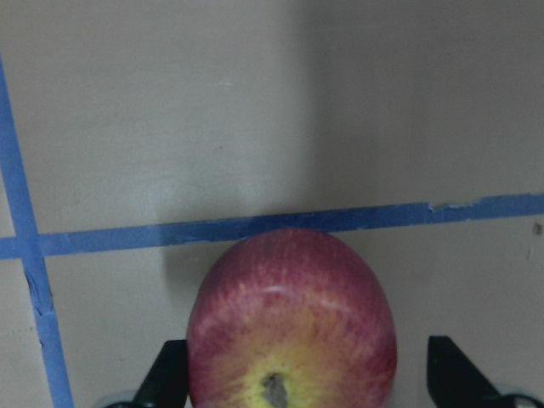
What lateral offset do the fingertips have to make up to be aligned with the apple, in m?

0.007 m to the left

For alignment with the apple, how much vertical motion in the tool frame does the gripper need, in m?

0.025 m up

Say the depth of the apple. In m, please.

0.116 m

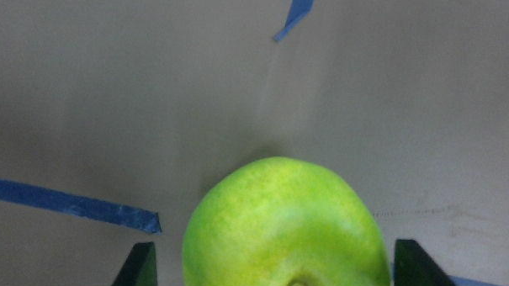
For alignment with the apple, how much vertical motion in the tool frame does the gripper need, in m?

0.016 m up

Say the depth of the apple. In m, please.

0.135 m

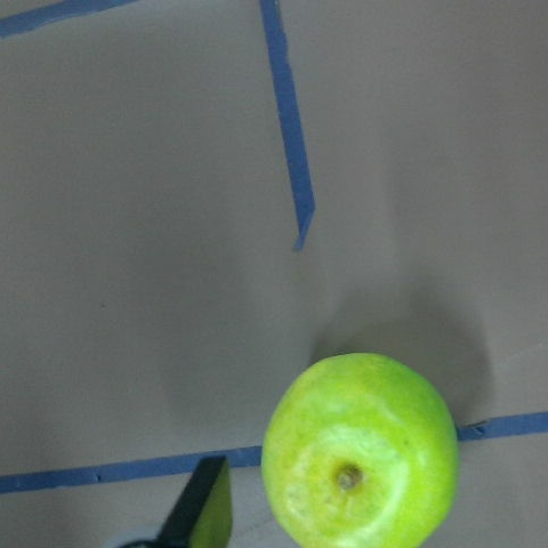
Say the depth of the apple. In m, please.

0.194 m

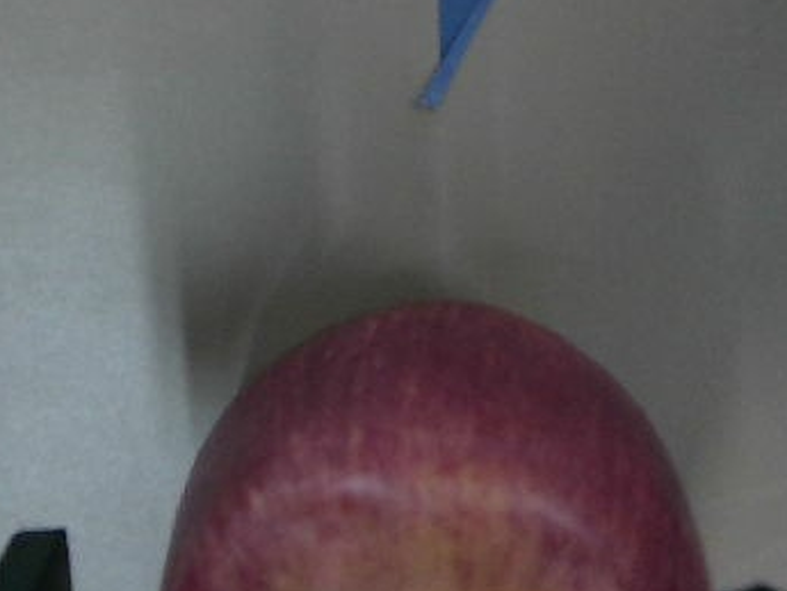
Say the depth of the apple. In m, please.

0.129 m

